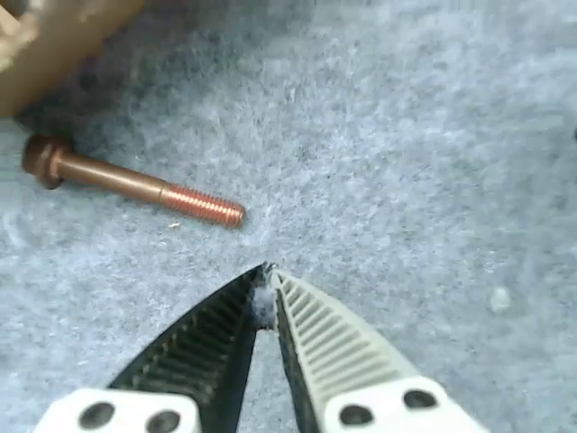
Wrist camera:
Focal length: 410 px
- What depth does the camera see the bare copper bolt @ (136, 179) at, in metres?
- approximately 0.14 m
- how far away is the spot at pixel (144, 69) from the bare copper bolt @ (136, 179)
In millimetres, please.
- approximately 38 mm
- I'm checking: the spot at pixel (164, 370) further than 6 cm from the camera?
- yep
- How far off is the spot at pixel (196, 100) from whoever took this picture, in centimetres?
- approximately 14 cm
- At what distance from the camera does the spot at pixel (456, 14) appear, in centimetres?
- approximately 13 cm
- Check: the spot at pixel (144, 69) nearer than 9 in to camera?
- yep
